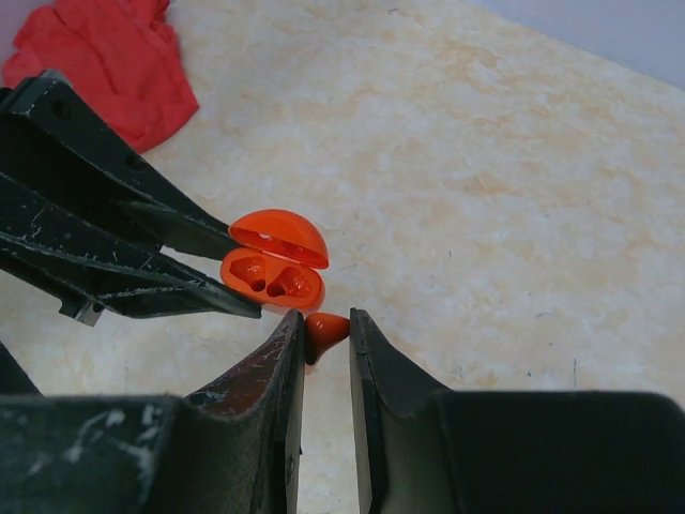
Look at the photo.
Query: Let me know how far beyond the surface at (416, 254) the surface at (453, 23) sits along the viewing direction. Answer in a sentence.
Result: My estimate is 14.2 centimetres.
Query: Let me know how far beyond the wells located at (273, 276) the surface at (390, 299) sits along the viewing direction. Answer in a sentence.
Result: My estimate is 22.4 centimetres.
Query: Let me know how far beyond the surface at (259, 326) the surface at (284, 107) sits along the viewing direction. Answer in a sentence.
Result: My estimate is 12.0 centimetres.
